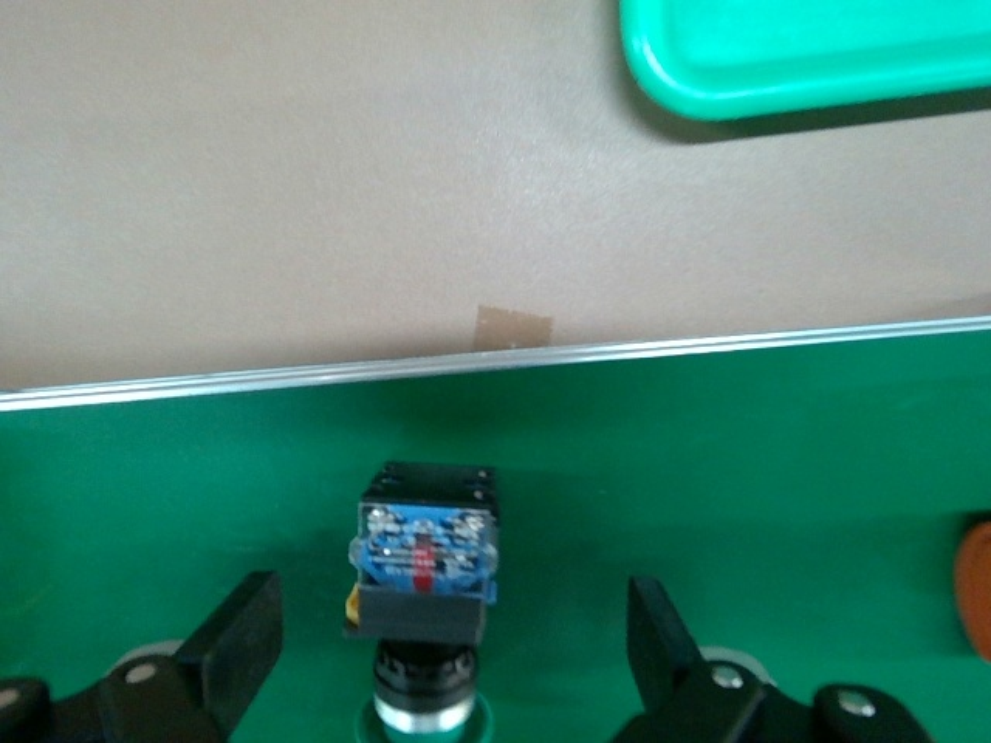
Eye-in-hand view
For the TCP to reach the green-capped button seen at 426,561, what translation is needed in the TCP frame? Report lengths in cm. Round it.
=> left 1, up 2, back 2
